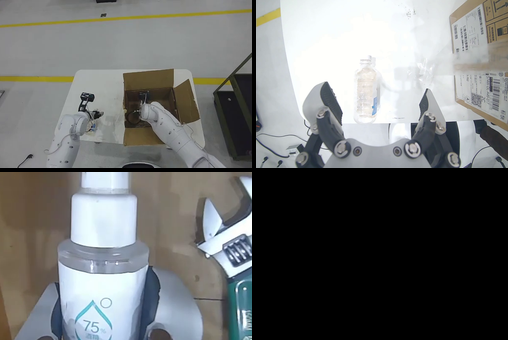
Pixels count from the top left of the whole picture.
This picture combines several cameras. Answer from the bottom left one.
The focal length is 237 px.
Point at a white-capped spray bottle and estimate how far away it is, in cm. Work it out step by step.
Position in the image: (101, 272)
Endpoints: (58, 265), (147, 265)
Size in the image = 147 - 58 = 89 px
Physical size ≈ 3.8 cm
Depth = focal length · physical size / size in the image = 237 · 3.8 / 89 = 10.1 cm
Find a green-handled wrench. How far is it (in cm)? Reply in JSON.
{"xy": [243, 313], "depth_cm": 12.9}
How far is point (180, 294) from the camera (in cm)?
10.6
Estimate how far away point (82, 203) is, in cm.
9.0
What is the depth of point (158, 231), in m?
0.14
